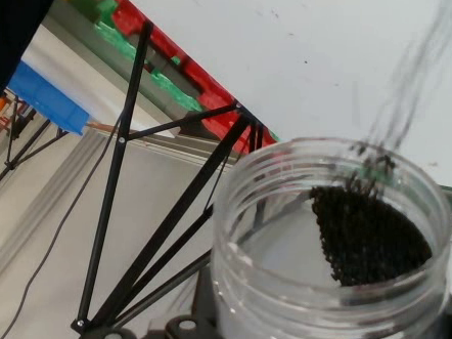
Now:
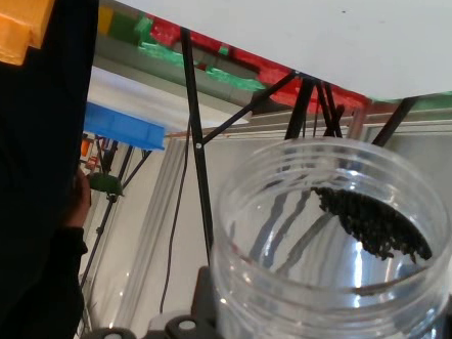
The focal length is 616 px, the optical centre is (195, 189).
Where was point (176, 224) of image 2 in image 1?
[66, 212]
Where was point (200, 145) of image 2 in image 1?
[124, 141]
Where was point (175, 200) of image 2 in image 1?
[74, 188]
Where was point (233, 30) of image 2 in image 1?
[196, 41]
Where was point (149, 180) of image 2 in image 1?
[55, 161]
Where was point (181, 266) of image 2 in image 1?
[57, 255]
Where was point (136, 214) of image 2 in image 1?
[29, 189]
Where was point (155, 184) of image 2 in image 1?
[60, 167]
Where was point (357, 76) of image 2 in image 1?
[293, 129]
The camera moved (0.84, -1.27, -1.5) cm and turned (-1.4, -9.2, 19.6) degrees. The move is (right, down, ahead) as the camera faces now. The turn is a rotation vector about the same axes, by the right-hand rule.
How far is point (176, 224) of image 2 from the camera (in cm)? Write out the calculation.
Match in image 1: (66, 212)
Lens distortion: small
With the camera's turn undone = (66, 212) rotated by (1.4, 9.2, -19.6) degrees = (177, 221)
Disparity in y = 221 − 224 = -3 px, too small to triangulate
Depth by eye ≈ 255.5 cm
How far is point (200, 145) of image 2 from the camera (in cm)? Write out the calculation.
Match in image 1: (124, 141)
Lens distortion: small
With the camera's turn undone = (124, 141) rotated by (1.4, 9.2, -19.6) degrees = (207, 136)
Disparity in y = 136 − 145 = -9 px, too small to triangulate
Depth by eye ≈ 95.4 cm
